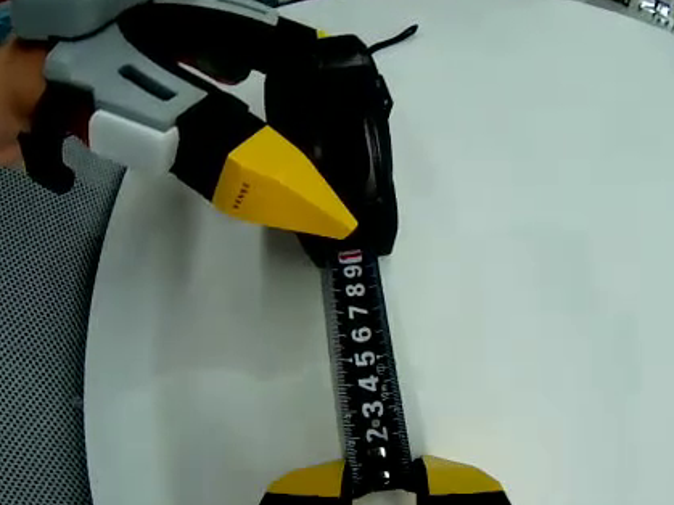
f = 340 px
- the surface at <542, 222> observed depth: 154 mm
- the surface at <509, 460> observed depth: 103 mm
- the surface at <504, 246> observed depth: 151 mm
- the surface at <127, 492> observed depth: 121 mm
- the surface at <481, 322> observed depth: 135 mm
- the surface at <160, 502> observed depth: 117 mm
